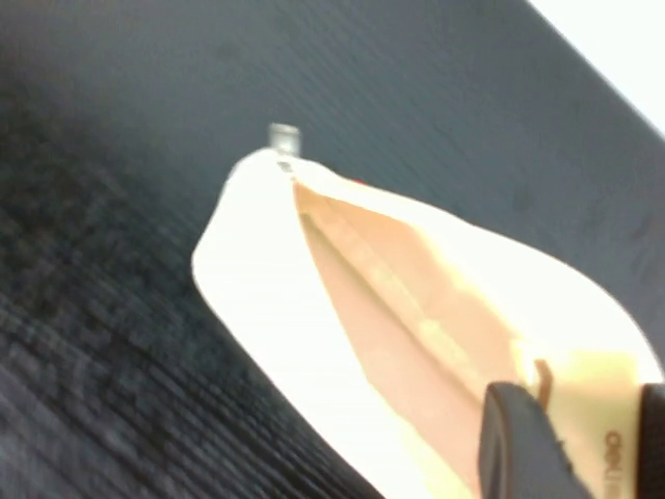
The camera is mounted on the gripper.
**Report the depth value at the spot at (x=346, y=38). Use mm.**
I'd estimate 279 mm.

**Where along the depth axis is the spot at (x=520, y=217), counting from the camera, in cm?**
It's roughly 28.4 cm from the lens.

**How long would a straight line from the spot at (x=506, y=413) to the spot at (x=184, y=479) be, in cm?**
Estimated: 16.9 cm.

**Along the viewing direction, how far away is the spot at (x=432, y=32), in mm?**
That's 290 mm.

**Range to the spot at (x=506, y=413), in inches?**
About 4.0 in from the camera.

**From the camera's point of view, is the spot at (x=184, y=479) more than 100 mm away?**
Yes.

